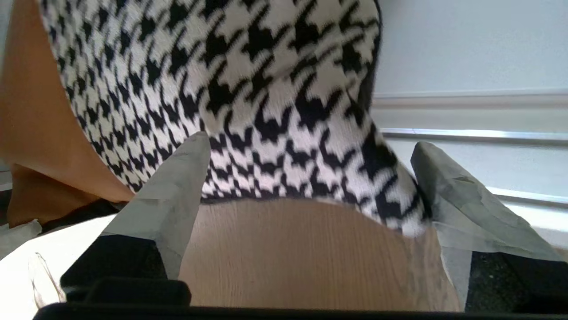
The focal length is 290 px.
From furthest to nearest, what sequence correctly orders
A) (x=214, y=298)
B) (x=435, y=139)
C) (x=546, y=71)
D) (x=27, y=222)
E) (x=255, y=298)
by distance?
(x=214, y=298)
(x=255, y=298)
(x=27, y=222)
(x=435, y=139)
(x=546, y=71)

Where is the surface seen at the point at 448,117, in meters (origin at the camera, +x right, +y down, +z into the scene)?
(0.116, -0.031, 0.201)

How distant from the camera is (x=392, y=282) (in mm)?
325

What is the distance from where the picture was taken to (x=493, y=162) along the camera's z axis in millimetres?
193

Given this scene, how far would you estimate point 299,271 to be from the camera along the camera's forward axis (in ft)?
1.303

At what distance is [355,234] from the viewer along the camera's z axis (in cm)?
33.8

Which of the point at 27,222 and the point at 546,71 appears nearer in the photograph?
the point at 546,71

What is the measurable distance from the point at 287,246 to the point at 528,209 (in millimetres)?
278

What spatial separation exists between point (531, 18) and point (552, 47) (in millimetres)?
20

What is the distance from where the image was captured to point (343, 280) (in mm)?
361

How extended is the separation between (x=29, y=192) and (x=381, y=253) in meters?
0.383

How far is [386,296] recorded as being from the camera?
0.332m

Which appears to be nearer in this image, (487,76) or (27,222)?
(487,76)

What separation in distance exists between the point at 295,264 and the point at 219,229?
147mm

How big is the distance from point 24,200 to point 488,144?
0.419 metres

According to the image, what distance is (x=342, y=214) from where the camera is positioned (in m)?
0.342

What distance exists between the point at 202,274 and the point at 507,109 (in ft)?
1.692

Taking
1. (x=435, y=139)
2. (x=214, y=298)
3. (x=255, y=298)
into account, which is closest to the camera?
(x=435, y=139)

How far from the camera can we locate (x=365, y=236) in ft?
1.086

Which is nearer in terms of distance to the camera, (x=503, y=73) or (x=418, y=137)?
(x=503, y=73)

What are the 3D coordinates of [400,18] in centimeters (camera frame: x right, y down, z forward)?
(8.0, -9.8, 19.7)

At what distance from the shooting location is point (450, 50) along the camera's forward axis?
187mm

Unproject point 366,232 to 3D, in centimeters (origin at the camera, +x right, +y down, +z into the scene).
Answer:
(9.4, 8.3, 33.0)
